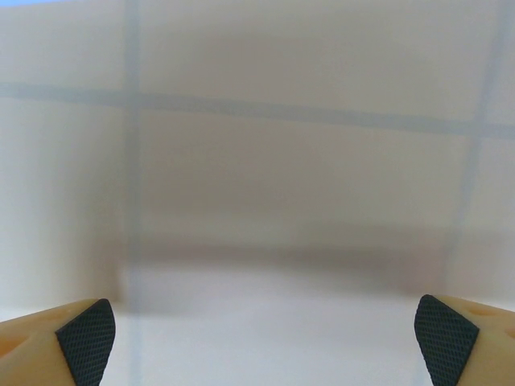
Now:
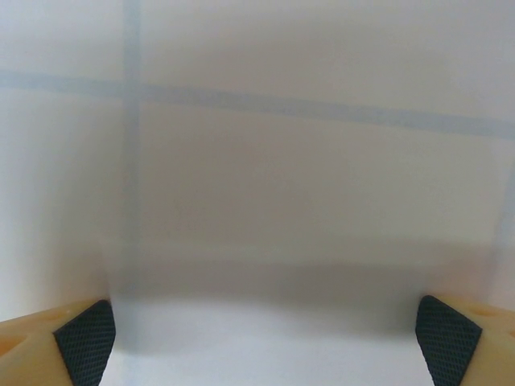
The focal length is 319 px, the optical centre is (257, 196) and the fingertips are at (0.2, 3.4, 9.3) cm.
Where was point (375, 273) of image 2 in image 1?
[357, 254]
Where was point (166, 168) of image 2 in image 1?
[167, 167]
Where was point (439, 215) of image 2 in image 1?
[408, 204]
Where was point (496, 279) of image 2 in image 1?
[456, 258]
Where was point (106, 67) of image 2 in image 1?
[110, 79]
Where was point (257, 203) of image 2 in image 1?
[250, 196]
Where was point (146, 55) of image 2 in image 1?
[145, 69]
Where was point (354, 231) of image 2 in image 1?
[337, 217]
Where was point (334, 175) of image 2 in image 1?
[318, 171]
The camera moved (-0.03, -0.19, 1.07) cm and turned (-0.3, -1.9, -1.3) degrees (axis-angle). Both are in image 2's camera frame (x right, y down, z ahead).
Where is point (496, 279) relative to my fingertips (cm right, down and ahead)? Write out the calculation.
Same point in image 1: (456, 258)
Lens distortion: small
With the camera's turn undone = (456, 258) rotated by (0.3, 1.9, 1.3) degrees = (469, 262)
Parallax in x = 469 − 496 = -27 px
Pixels from centre = 469 − 257 = 212 px
Depth = (focal length × move right − pixels from centre × move ahead) / parallax = (319 × (-0.03) − 212 × 1.07) / (-27) = (-9.57 − 226.84) / (-27) = -236.41 / (-27) = 8.8 cm
Right of the camera = (x − centre x) × depth / focal length = (496 − 257) × 8.8 / 319 = 6.6 cm
Down from the camera = (y − centre y) × depth / focal length = (279 − 196) × 8.8 / 319 = 2.3 cm
Offset = (right, down, depth) − fingertips = (6.6, 2.3, 8.8) − (0.2, 3.4, 9.3) = (6.4, -1.1, -0.5) cm
Between the fingers? no
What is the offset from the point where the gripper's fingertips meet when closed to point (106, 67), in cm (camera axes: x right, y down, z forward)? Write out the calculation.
Same point in image 1: (110, 79)
Lens distortion: small
With the camera's turn undone = (110, 79) rotated by (0.3, 1.9, 1.3) degrees = (125, 76)
Parallax in x = 125 − 106 = 19 px
Pixels from centre = 125 − 257 = -132 px
Depth = (focal length × move right − pixels from centre × move ahead) / parallax = (319 × (-0.03) − (-132) × 1.07) / 19 = (-9.57 − (-141.24)) / 19 = 131.67 / 19 = 6.9 cm
Right of the camera = (x − centre x) × depth / focal length = (106 − 257) × 6.9 / 319 = -3.3 cm
Down from the camera = (y − centre y) × depth / focal length = (67 − 196) × 6.9 / 319 = -2.8 cm
Offset = (right, down, depth) − fingertips = (-3.3, -2.8, 6.9) − (0.2, 3.4, 9.3) = (-3.5, -6.2, -2.4) cm
Between the fingers? no
